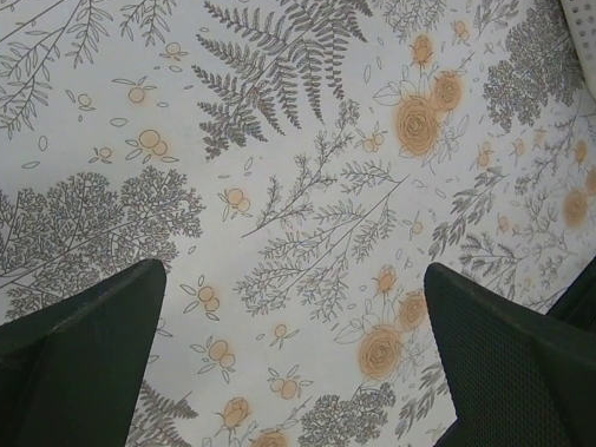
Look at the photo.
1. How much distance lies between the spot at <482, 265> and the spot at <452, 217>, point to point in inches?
Approx. 2.2 in
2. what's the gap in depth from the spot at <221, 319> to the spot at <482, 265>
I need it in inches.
Approx. 4.3 in
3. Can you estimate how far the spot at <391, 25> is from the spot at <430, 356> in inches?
Approx. 10.0 in
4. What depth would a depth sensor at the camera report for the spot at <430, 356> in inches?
Approx. 14.6 in
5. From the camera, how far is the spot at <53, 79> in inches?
Approx. 9.0 in
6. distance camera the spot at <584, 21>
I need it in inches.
Approx. 15.4 in
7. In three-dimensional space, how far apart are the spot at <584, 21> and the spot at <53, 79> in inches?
Approx. 16.4 in
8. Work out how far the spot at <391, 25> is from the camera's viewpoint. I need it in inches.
Approx. 12.8 in
